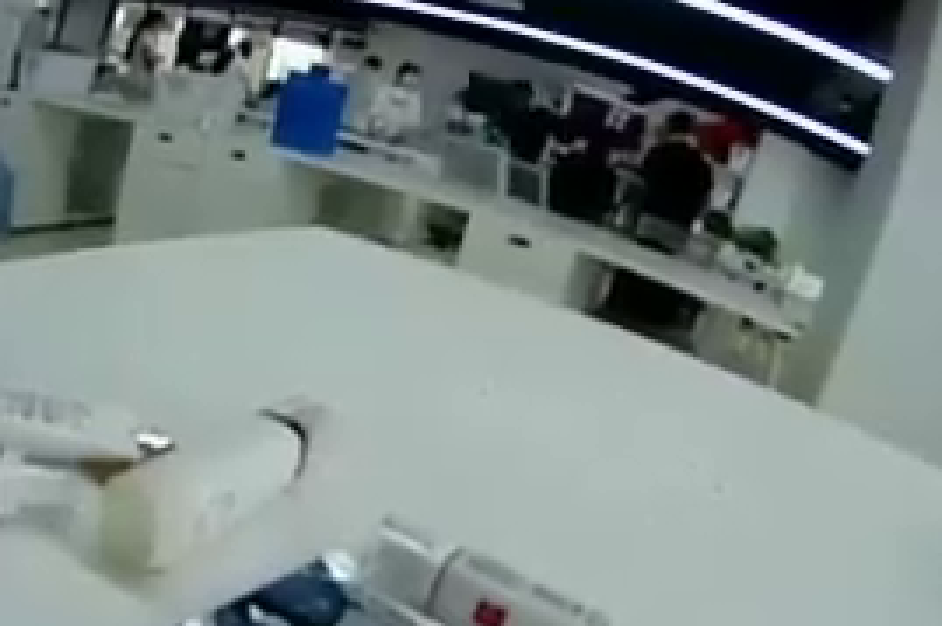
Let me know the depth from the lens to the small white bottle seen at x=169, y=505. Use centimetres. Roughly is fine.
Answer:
31
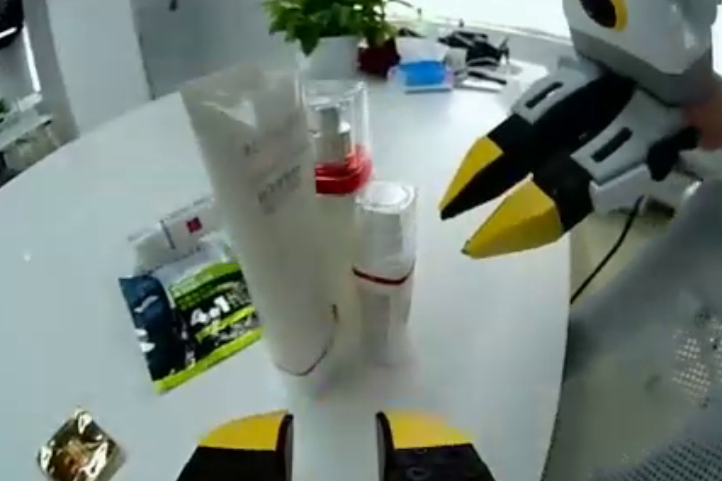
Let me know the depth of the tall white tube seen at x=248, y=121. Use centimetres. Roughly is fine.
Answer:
11
